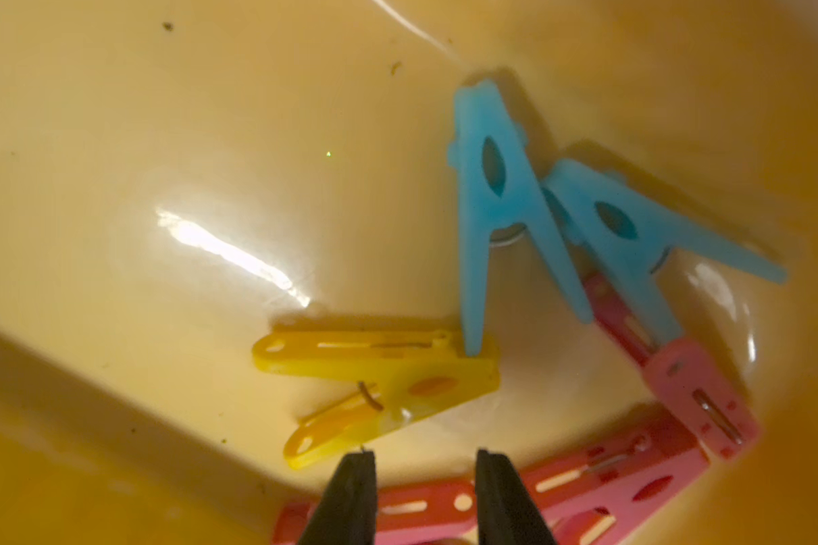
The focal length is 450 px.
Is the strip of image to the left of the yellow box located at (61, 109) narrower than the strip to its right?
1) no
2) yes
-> 2
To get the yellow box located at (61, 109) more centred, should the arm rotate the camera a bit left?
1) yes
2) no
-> 1
